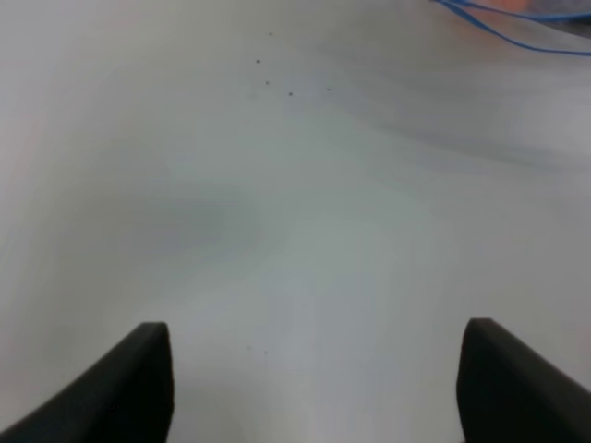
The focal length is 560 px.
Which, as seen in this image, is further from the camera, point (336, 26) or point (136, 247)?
point (336, 26)

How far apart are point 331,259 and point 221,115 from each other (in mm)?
153

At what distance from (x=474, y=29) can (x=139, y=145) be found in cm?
31.3

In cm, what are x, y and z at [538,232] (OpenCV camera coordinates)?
(16.3, 0.5, 38.7)

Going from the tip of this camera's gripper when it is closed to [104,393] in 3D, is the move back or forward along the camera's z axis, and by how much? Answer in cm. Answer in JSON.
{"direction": "back", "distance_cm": 3.3}

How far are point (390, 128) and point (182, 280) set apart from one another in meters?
0.201

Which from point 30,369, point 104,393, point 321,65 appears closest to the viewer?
point 104,393

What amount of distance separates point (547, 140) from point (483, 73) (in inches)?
3.32

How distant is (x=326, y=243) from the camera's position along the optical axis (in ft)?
1.242

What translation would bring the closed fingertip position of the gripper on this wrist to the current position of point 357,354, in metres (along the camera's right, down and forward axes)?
(0.030, 0.047, 0.209)

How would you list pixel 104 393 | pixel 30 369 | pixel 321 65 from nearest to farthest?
pixel 104 393 < pixel 30 369 < pixel 321 65

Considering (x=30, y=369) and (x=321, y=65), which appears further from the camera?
(x=321, y=65)

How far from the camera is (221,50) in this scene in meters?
0.478

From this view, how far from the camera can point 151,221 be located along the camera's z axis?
1.269ft

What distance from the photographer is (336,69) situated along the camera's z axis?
474mm

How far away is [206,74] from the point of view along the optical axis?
0.463m

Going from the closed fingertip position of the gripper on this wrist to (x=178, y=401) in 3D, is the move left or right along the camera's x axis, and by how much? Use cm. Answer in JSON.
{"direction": "left", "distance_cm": 7.2}

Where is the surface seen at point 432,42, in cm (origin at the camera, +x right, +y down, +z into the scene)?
(11.6, -16.1, 49.8)

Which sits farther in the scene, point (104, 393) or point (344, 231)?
point (344, 231)

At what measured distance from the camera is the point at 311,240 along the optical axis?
0.380 m

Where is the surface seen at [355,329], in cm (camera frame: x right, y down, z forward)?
(3.4, 6.4, 34.1)

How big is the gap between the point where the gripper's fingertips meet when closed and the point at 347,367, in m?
0.213

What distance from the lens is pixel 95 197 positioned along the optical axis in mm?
397

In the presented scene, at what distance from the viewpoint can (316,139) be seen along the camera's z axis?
432mm

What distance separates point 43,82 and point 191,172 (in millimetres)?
150

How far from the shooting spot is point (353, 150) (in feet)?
1.402

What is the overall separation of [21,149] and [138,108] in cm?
9.0
